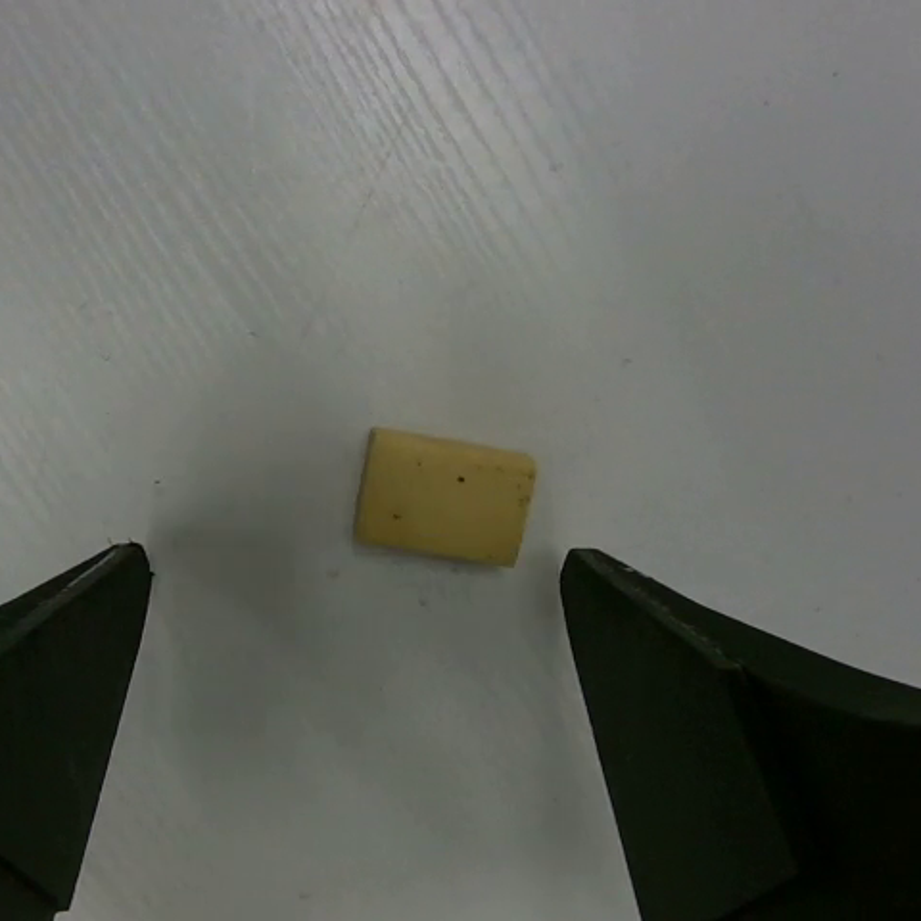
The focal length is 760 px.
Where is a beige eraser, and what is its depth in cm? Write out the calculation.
Position in the image: (440, 497)
Opposite edges: (363, 484), (526, 512)
Apparent span = sqrt((526 - 363)^2 + (512 - 484)^2) = 165 px
Actual span ≈ 3.2 cm
Distance from the camera = focal length * actual span / apparent span = 760 * 3.2 / 165 = 14.7 cm
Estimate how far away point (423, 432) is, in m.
0.153
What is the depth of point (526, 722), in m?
0.165
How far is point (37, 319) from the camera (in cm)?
14.6
